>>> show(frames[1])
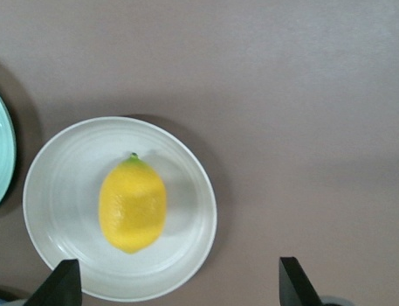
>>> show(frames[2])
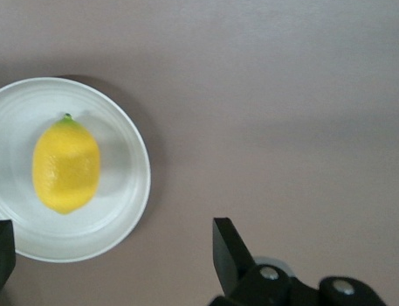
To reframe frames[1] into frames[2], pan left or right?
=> right
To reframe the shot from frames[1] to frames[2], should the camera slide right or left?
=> right
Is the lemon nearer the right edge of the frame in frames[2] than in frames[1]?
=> no
